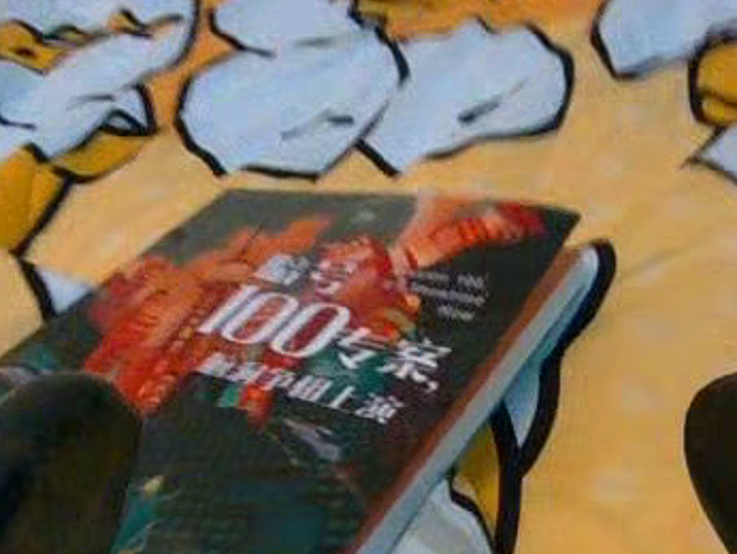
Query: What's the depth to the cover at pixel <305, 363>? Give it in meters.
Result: It's about 0.22 m away.
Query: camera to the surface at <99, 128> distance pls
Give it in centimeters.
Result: It's 39 cm away.
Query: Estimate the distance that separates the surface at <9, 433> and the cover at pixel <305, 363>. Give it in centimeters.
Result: 14 cm
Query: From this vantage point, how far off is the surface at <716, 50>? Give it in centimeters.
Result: The depth is 38 cm.
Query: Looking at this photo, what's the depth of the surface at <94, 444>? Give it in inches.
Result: Roughly 3 in.
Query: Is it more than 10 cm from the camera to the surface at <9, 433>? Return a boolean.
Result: False
